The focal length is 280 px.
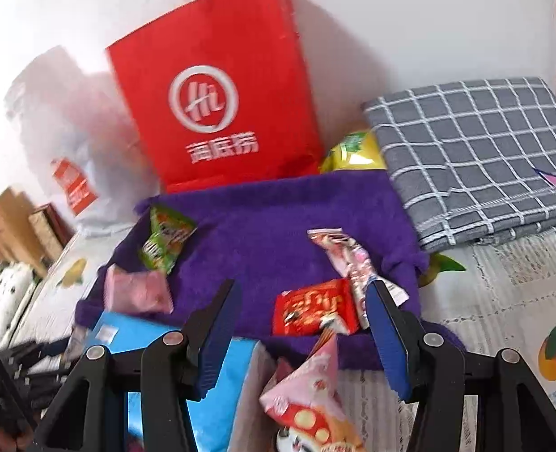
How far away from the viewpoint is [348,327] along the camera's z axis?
0.178 metres

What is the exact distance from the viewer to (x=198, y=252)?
0.317 metres

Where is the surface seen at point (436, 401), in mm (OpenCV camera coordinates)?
(36, 43, 48)

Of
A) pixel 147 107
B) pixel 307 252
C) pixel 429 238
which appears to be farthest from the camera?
pixel 147 107

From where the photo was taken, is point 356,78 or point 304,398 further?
point 356,78

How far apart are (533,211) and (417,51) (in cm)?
26.4

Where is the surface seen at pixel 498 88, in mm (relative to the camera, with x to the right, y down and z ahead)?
(315, -198, 264)

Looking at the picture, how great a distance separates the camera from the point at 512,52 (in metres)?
0.241

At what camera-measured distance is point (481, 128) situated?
267 mm

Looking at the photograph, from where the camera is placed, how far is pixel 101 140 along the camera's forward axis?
1.060ft

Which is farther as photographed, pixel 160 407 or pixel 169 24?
pixel 169 24

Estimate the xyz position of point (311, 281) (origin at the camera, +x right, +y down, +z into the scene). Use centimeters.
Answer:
(3.0, 5.1, 24.5)

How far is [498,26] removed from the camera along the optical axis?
0.224 meters

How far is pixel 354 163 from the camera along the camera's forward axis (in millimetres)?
315

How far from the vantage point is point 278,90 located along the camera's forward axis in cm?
26.7

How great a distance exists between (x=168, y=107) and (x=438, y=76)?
373 millimetres

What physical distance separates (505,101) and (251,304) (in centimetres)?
42.3

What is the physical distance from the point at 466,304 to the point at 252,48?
0.313 meters

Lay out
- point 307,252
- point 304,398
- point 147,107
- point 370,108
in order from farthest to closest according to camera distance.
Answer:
point 370,108
point 147,107
point 307,252
point 304,398

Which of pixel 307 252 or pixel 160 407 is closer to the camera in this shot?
pixel 160 407

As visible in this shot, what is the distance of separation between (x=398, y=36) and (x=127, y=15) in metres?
0.413

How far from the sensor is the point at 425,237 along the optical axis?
0.222 meters

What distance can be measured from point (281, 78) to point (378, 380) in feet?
0.947
